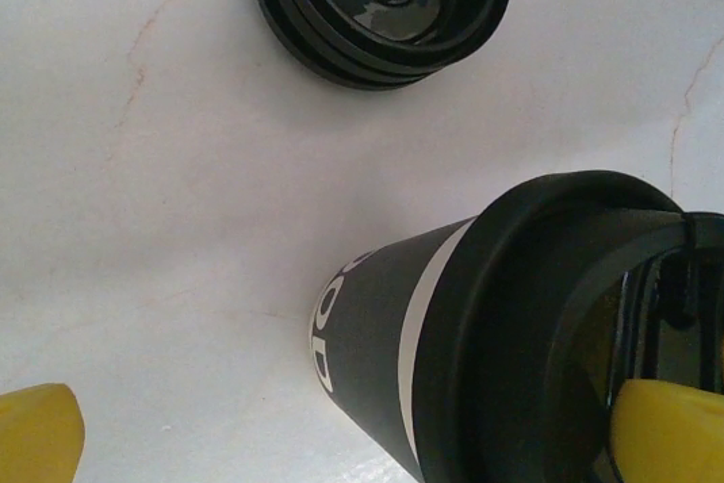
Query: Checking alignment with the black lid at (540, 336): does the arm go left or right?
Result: right
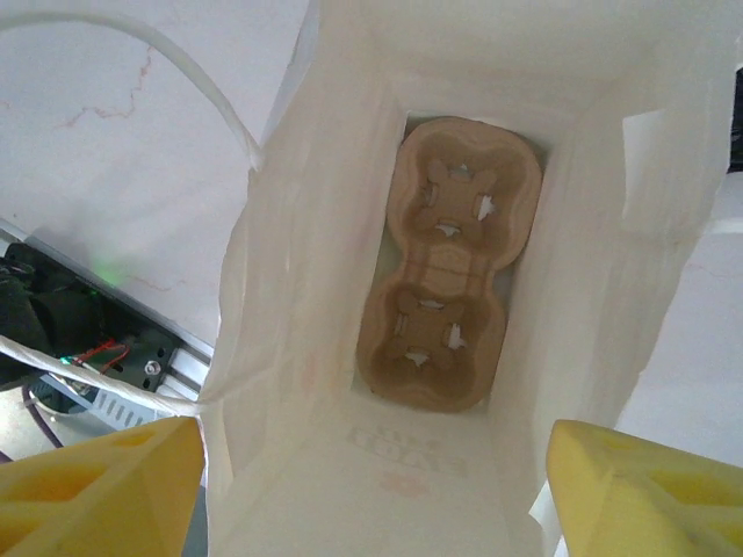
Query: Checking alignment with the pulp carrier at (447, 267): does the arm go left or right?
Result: right
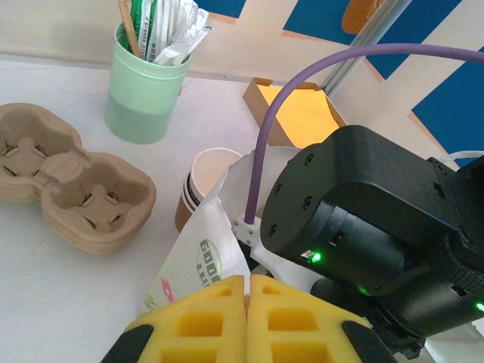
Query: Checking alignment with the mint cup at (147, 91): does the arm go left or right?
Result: left
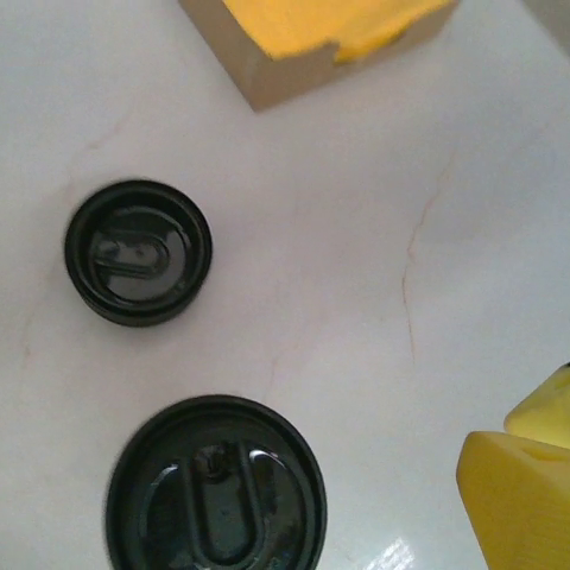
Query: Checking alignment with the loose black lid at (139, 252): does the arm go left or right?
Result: left
